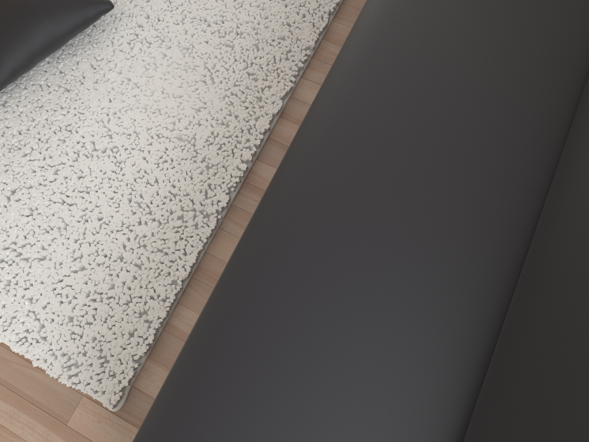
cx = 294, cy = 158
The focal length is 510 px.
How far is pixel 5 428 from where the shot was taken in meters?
1.44

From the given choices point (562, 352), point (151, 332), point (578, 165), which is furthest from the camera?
point (151, 332)

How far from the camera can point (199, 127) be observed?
5.57 feet

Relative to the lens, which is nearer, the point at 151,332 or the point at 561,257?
the point at 561,257

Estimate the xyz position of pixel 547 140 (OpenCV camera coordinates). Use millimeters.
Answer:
(573, -41, 1145)

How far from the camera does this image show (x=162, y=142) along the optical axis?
169cm

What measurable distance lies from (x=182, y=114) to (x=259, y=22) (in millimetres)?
439

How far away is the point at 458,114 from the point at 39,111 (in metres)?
1.39

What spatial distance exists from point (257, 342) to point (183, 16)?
127 centimetres

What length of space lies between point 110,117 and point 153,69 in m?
0.23

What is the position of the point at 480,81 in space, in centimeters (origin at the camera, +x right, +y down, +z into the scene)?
(44, -18, 121)

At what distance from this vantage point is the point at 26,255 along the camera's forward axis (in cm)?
158

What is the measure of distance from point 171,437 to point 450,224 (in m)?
0.71

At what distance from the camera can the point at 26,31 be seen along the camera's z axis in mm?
1697

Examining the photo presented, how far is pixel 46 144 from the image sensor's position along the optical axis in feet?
5.59

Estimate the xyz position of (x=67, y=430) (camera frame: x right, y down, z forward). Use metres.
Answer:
(-0.64, 0.77, 1.43)

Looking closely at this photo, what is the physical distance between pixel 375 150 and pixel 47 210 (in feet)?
3.60

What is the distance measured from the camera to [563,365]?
32.9 inches

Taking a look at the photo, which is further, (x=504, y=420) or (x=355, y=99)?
(x=355, y=99)

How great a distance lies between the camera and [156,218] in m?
1.60

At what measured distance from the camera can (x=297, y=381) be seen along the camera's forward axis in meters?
1.00

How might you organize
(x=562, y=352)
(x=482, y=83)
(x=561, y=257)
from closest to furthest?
1. (x=562, y=352)
2. (x=561, y=257)
3. (x=482, y=83)
